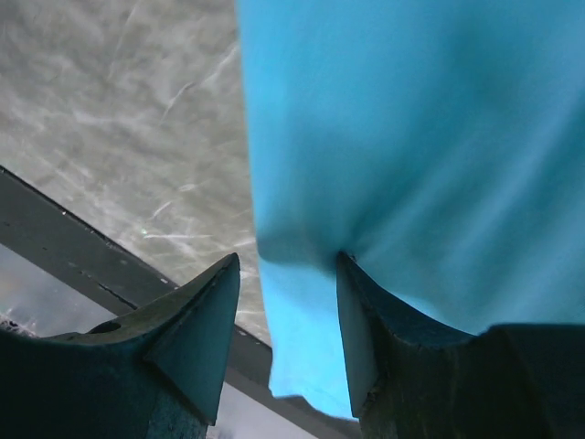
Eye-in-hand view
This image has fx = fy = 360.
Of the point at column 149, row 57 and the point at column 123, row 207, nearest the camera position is the point at column 149, row 57.
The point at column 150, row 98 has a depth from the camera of 5.1 inches.
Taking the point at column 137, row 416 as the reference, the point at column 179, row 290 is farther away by 1.5 inches.
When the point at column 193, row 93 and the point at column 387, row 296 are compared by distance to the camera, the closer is the point at column 387, row 296.
